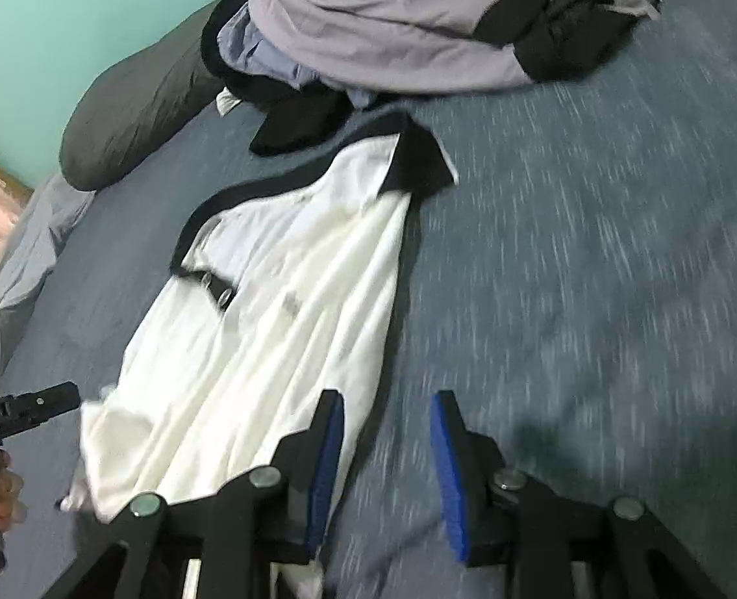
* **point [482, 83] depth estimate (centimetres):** 30.2
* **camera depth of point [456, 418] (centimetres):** 10.4
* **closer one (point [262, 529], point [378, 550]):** point [262, 529]
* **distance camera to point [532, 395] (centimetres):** 16.8
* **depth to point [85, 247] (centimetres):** 76.9
